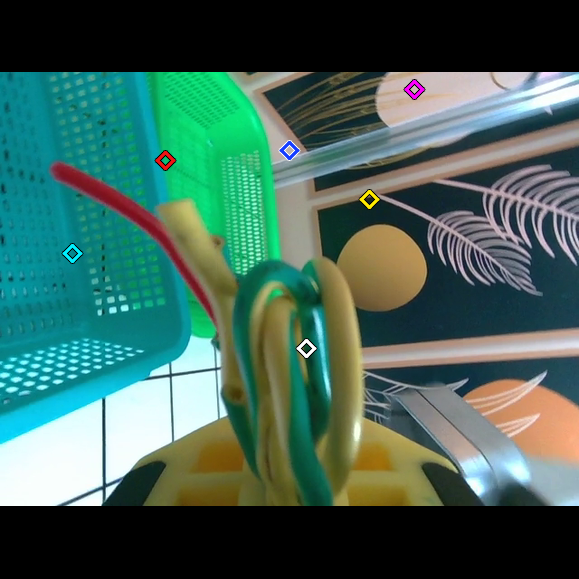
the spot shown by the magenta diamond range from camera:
0.610 metres.
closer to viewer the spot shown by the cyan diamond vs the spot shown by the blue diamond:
The spot shown by the cyan diamond.
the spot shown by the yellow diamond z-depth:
0.749 metres.
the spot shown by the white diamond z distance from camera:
0.053 metres.
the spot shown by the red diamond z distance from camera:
0.366 metres.
